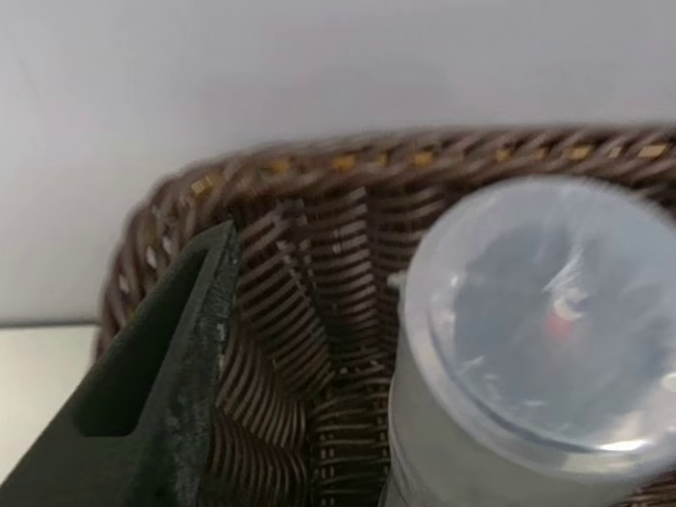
From the viewpoint of this photo, pixel <598, 89> is 6.2in away.
In this photo, of pixel <404, 211> and pixel <100, 414>, the one closer to the camera is pixel <100, 414>.
Seen from the camera, pixel <588, 105> lies at a depth of 6.4in.
Measured from the camera, pixel <631, 102> is 6.3in away.
Relative to the camera, pixel <478, 107> sits at a depth of 6.5in.
